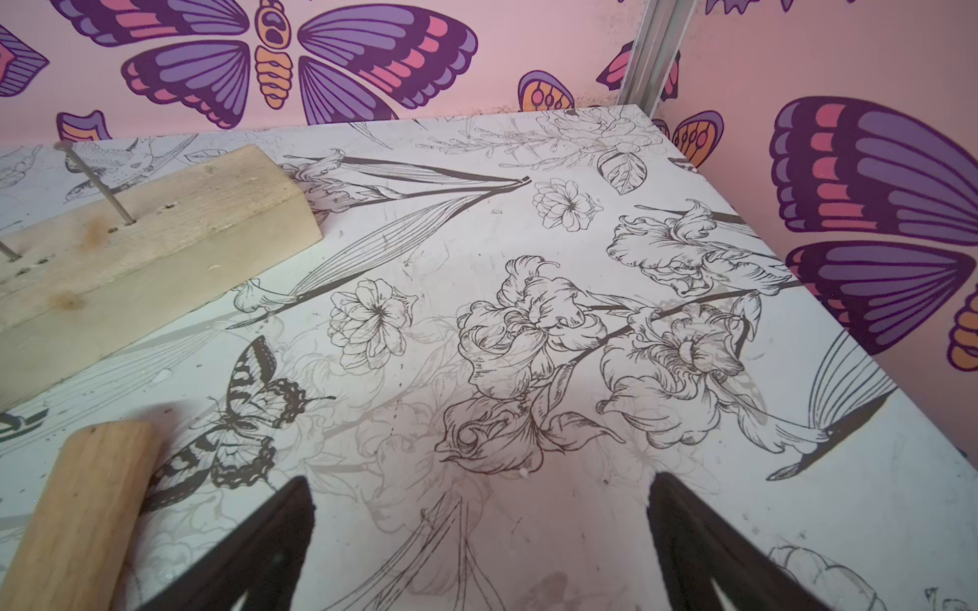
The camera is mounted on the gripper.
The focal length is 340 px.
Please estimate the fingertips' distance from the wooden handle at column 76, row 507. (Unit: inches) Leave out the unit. 6.6
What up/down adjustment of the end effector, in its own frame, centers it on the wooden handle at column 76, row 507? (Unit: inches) down by 1.6
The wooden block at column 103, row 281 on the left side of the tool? yes
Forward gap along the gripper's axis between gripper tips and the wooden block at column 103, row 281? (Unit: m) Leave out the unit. 0.103
